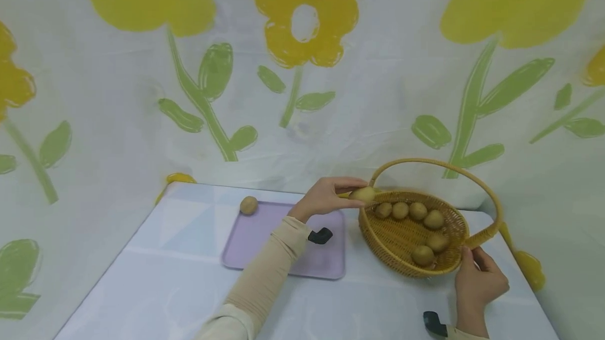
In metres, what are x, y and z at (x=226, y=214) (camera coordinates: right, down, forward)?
(-0.216, 0.140, 0.662)

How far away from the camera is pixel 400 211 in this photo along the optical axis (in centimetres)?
64.2

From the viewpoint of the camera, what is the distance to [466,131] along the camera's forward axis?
541mm

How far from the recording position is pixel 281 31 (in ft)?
1.466

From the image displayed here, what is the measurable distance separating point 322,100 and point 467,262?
47.5cm

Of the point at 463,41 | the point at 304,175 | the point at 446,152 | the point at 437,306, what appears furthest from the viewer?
the point at 304,175

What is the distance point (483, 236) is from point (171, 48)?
0.755 metres

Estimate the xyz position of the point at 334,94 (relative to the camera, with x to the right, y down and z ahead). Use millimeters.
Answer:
(69, -182, 513)

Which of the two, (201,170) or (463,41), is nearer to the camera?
(463,41)

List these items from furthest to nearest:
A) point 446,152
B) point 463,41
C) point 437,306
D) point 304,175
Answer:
1. point 304,175
2. point 446,152
3. point 437,306
4. point 463,41

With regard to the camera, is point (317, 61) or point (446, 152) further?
point (446, 152)

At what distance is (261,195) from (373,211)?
33.9 cm

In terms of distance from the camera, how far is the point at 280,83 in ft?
1.677

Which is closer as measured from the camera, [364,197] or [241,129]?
[364,197]

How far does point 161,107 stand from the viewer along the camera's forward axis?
57.0 cm

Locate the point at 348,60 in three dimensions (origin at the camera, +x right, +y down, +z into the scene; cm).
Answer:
(9.0, -23.9, 46.3)

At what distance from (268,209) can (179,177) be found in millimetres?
317

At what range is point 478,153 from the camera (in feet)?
1.905

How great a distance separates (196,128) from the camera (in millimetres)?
613

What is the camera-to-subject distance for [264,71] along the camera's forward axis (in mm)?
498

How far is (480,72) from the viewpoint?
1.505ft

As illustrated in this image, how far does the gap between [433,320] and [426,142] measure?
1.394ft

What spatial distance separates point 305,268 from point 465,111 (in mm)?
531
